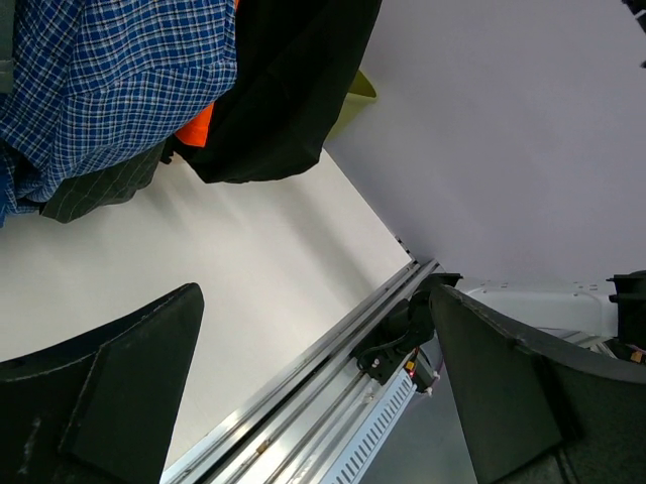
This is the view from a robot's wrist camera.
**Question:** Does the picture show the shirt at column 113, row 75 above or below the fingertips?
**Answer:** above

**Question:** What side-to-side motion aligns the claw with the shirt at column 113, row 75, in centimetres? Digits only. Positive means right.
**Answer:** -10.7

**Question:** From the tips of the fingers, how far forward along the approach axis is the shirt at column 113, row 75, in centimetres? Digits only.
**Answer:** 11.3

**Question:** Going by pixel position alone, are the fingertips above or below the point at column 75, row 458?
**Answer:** above

